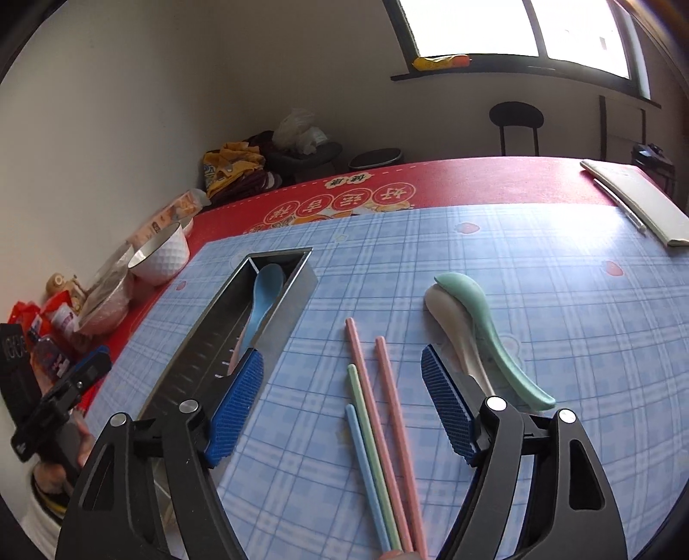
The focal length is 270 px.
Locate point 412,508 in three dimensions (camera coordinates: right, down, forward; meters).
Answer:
(0.041, 0.125, 0.106)

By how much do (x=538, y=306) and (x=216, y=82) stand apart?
148.7cm

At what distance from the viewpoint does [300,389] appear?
0.20 metres

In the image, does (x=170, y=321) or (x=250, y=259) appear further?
(x=170, y=321)

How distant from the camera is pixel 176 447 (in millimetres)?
52

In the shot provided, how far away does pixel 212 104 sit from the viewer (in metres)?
0.94

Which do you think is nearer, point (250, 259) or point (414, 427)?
point (414, 427)

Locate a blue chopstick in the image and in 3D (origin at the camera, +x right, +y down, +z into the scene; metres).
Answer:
(361, 448), at (0.014, 0.102, 0.145)

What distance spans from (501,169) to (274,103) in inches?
46.12

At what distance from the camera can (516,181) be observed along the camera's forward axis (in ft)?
1.08

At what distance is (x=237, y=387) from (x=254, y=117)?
57.77 inches

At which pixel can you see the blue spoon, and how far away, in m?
(262, 297), 0.273 m

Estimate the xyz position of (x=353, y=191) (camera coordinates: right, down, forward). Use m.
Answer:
(0.025, -0.171, 0.460)

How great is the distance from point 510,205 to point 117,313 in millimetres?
696

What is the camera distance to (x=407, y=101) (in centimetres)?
92.9

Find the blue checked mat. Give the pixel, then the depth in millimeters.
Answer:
[538,275], 197 millimeters

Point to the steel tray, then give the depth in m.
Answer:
(193, 349), 0.231 m

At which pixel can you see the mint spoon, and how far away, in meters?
(486, 327), 0.167 meters

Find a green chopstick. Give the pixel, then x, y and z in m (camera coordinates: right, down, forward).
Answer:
(364, 418), at (0.016, 0.087, 0.160)

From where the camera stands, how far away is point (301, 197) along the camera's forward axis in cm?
52.5

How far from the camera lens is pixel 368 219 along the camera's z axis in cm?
36.3

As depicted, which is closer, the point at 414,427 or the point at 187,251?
the point at 414,427

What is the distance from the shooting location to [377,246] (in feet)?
1.01
